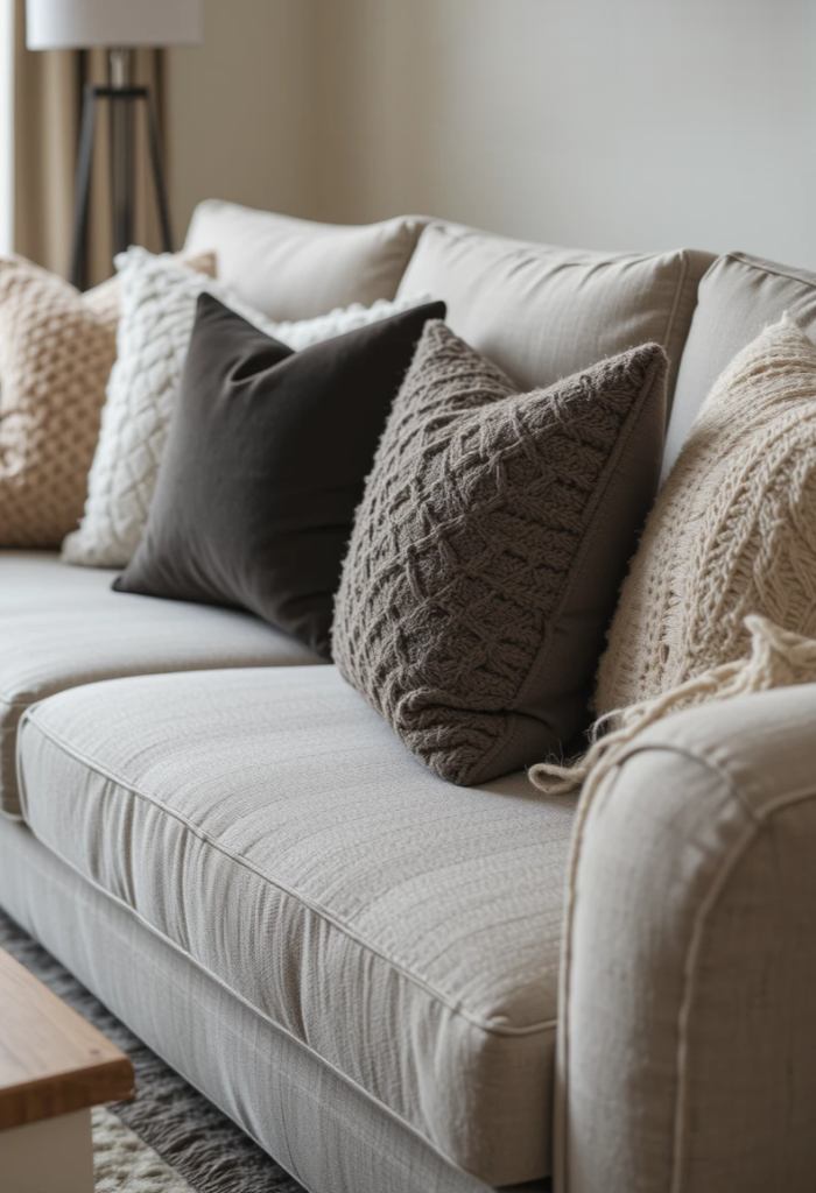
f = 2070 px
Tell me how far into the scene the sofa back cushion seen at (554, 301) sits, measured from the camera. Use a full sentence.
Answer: Along the camera's viewing axis, the sofa back cushion seen at (554, 301) is 9.3 ft out.
